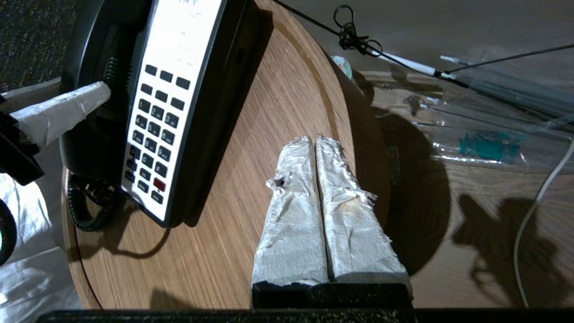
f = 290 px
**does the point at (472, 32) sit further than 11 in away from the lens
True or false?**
true

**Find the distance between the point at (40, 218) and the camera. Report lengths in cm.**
The camera is 52.6 cm from the point at (40, 218).

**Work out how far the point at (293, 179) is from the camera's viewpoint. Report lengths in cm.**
Looks like 9.5 cm.

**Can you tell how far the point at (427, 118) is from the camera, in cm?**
That's 72.9 cm.

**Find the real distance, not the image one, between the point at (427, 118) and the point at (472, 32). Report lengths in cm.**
roughly 30.7 cm

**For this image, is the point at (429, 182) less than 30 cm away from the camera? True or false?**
false

